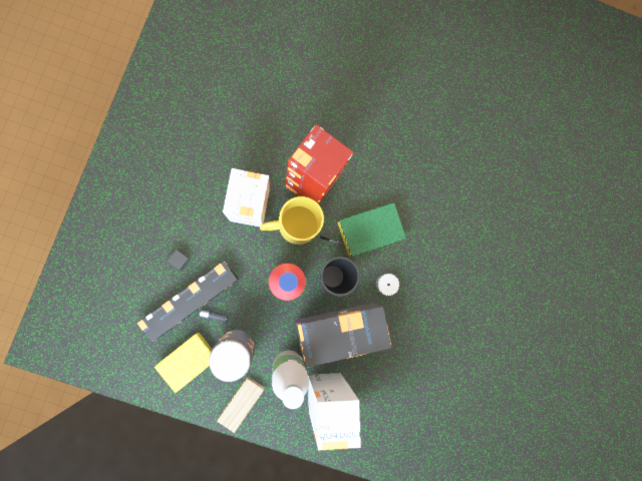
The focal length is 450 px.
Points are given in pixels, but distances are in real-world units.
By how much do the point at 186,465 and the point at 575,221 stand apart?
3.622ft

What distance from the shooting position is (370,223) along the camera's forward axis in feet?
2.885

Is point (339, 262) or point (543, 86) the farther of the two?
point (543, 86)

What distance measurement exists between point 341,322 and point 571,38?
31.49 inches

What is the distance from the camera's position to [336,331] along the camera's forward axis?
798 millimetres

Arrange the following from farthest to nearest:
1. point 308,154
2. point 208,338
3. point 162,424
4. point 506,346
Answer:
point 162,424 > point 506,346 > point 208,338 > point 308,154

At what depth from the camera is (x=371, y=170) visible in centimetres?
92.3

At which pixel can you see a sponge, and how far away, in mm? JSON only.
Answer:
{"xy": [186, 362], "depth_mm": 820}

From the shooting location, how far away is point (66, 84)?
5.856 ft

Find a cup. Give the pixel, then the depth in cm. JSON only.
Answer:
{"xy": [340, 276], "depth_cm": 89.5}

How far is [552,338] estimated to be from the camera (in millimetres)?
934

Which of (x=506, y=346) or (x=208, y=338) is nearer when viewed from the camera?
(x=208, y=338)

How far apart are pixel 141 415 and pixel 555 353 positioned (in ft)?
3.845

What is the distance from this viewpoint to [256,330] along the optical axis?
2.870 feet

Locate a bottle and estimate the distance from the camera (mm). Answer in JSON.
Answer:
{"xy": [290, 378], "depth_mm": 700}

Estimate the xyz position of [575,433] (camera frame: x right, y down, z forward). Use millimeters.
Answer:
(516, 392, 923)

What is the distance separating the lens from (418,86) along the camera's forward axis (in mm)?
947

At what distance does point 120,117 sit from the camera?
2.889 feet

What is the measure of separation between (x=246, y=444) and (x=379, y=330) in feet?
2.898

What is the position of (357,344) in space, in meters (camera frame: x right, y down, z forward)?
(0.064, 0.183, 0.800)

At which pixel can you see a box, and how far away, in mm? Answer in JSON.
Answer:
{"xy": [343, 334], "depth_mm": 799}
